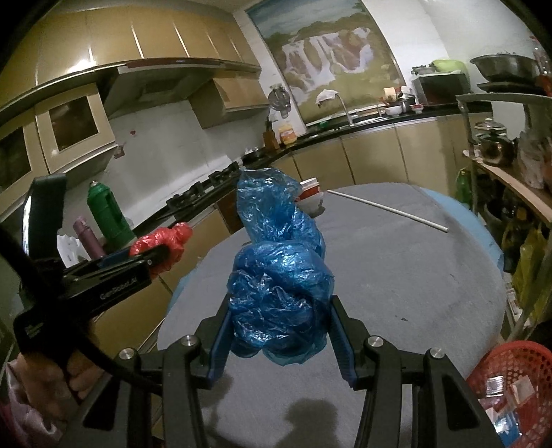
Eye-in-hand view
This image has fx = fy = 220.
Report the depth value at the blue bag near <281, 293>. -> 10.2 centimeters
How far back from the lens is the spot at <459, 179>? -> 111.0 centimeters
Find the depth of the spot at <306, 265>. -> 11.0 centimeters
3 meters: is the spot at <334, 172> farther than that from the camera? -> no
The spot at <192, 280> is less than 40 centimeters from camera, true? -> no
